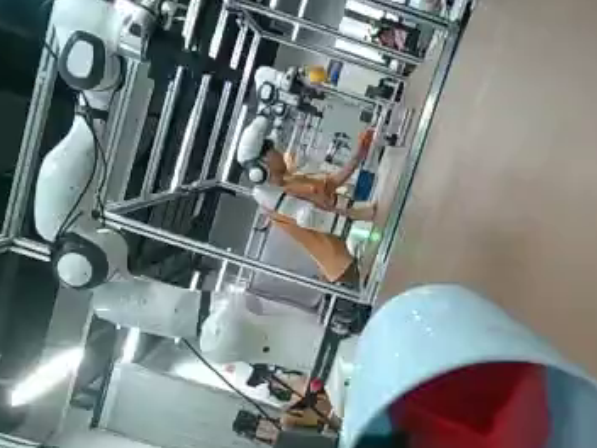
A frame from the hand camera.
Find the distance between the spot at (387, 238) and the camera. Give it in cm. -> Estimated at 265.6 centimeters.
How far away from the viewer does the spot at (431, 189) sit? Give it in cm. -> Roughly 160.4 centimeters.
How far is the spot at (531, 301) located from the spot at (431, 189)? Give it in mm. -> It's about 1026 millimeters.
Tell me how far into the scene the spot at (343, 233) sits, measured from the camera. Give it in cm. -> Estimated at 347.2 centimeters.
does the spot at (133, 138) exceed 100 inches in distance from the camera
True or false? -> true
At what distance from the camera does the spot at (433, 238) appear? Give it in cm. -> Roughly 132.3 centimeters from the viewpoint.
